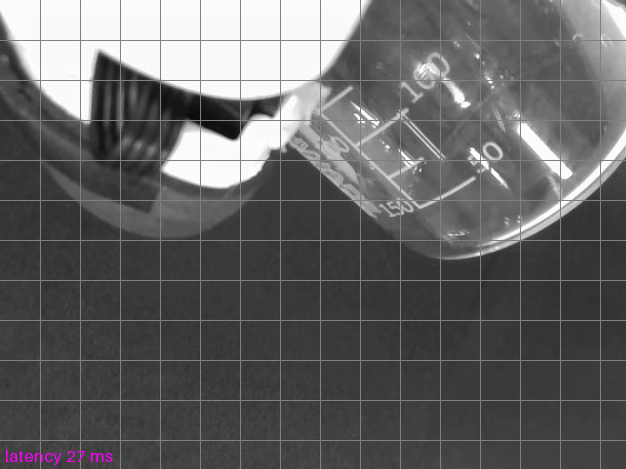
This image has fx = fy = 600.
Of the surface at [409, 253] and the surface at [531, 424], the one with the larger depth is the surface at [531, 424].
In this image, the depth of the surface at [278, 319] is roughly 0.287 metres.
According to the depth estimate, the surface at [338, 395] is 0.309 metres from the camera.
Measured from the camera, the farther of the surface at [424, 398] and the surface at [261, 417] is the surface at [424, 398].
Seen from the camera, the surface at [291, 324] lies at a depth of 0.291 metres.
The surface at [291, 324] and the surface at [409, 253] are 0.080 metres apart.
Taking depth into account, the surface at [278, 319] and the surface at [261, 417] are 0.047 metres apart.
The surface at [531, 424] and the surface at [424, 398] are 0.098 metres apart.
